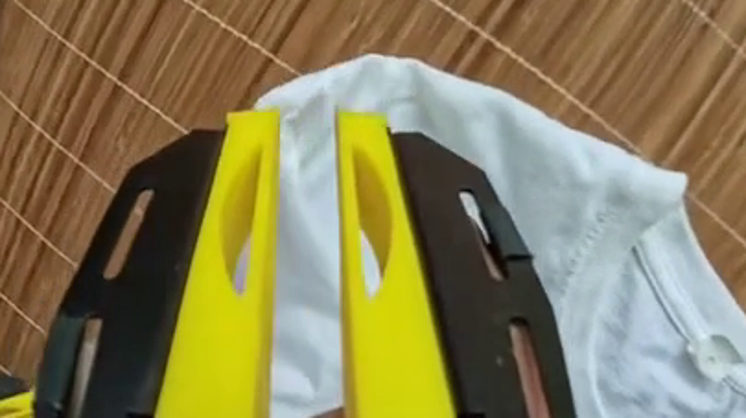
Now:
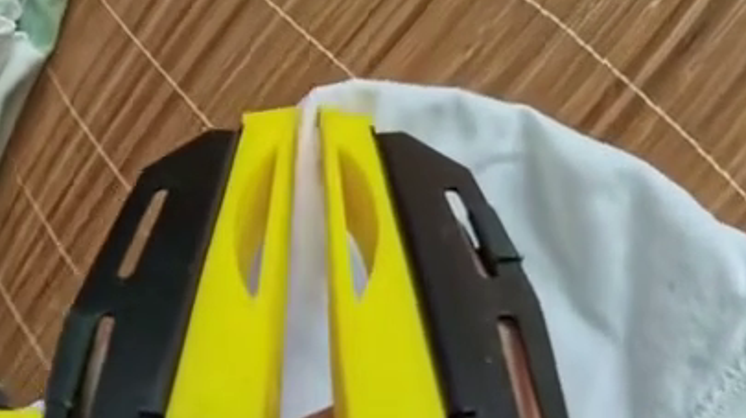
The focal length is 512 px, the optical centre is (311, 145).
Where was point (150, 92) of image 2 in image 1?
[92, 89]
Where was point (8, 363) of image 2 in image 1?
[10, 353]
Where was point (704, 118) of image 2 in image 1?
[542, 50]
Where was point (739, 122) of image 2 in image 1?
[570, 49]
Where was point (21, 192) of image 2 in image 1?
out of view
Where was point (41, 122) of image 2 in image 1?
out of view
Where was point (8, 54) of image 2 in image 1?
out of view
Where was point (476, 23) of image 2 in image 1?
out of view
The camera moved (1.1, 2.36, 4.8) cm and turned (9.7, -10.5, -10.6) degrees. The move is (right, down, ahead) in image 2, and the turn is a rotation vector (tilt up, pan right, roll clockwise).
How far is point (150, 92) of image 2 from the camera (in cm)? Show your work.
Same point in image 1: (92, 89)
Lens distortion: too large to triangulate
Depth by eye ≈ 23.3 cm
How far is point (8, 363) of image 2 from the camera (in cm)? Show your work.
Same point in image 1: (10, 353)
Lens distortion: too large to triangulate
Depth by eye ≈ 28.4 cm
